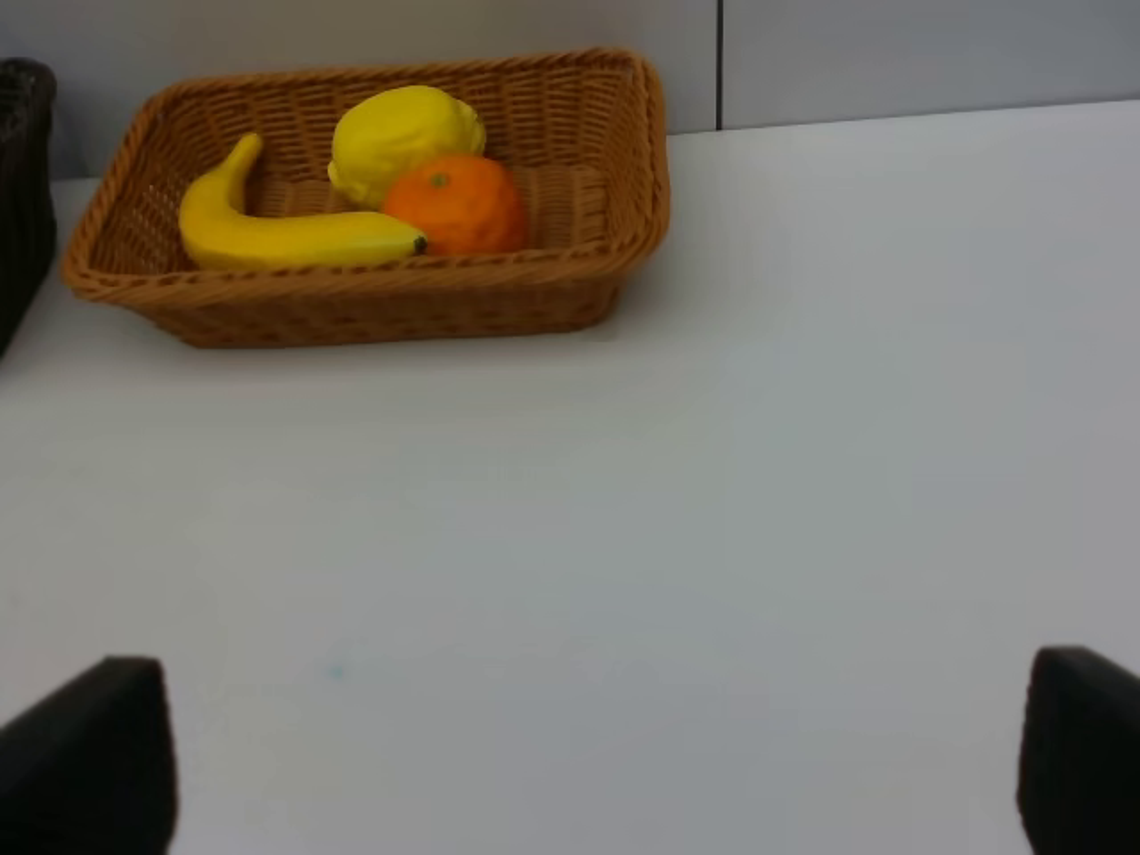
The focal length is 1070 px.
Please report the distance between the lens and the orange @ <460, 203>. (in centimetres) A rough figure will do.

53 centimetres

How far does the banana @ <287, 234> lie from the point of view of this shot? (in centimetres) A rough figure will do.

54 centimetres

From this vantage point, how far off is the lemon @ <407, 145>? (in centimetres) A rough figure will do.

56 centimetres

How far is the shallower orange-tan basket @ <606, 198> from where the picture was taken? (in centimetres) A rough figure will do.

61 centimetres

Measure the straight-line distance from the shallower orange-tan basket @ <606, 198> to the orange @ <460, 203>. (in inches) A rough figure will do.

4 inches

